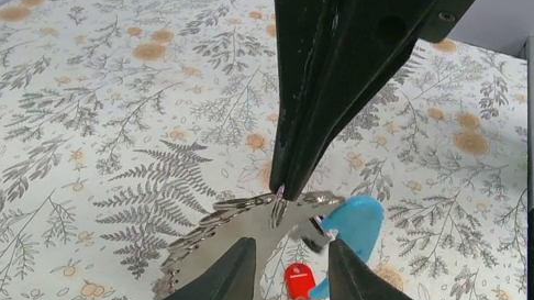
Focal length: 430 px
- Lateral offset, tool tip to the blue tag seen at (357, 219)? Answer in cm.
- Right by 3.3 cm.
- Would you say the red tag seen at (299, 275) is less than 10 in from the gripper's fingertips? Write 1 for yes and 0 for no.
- 1
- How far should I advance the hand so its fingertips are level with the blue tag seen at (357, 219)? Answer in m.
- 0.046 m.
